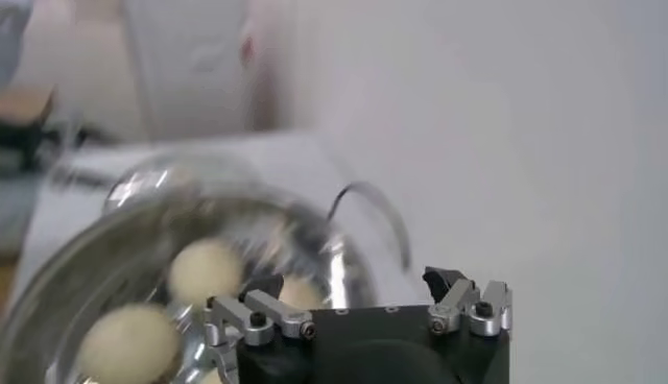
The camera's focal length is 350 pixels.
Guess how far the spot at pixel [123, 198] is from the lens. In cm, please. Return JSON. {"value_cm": 63.6}
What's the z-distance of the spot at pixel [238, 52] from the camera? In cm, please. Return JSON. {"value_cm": 103.4}
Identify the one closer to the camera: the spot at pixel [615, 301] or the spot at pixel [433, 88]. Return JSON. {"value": "spot at pixel [615, 301]"}
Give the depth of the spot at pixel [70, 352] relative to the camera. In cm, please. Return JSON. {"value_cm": 31.8}
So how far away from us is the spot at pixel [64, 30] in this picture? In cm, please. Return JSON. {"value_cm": 122.1}
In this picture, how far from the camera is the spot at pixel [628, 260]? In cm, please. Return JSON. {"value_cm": 30.1}
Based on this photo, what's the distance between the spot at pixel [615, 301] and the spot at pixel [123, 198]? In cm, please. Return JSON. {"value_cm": 73.6}
